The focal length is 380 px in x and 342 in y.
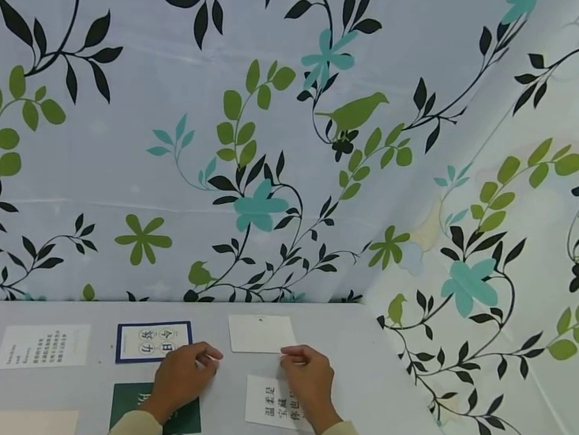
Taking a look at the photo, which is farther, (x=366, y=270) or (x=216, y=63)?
(x=366, y=270)

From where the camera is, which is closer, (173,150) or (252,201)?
(173,150)

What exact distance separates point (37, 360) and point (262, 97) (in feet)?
1.99

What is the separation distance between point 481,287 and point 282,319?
393 mm

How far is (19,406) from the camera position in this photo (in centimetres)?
53.0

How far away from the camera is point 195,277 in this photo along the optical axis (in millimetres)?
774

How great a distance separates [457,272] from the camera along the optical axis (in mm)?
737

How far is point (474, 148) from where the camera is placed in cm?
72.9

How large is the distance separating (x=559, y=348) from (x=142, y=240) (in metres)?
0.66

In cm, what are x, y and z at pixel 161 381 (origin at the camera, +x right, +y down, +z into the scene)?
(-19.8, 28.2, 56.6)

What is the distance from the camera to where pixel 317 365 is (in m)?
0.67

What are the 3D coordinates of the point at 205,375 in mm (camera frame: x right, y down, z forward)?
(-135, 281, 596)

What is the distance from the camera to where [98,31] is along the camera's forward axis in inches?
17.41

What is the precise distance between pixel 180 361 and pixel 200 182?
330 mm

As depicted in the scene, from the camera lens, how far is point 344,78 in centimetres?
58.3

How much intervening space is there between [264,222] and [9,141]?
1.440 ft

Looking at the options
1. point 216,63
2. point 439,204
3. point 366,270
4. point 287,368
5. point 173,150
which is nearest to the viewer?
point 216,63

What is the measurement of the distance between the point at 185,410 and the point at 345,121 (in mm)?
590

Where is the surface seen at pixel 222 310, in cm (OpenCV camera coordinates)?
(-14.7, 22.5, 81.6)

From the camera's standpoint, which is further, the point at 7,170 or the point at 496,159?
the point at 496,159

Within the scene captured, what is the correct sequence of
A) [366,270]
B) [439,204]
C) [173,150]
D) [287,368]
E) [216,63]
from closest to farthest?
[216,63]
[173,150]
[287,368]
[439,204]
[366,270]

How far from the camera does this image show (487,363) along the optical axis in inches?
26.83

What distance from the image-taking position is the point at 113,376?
616 mm
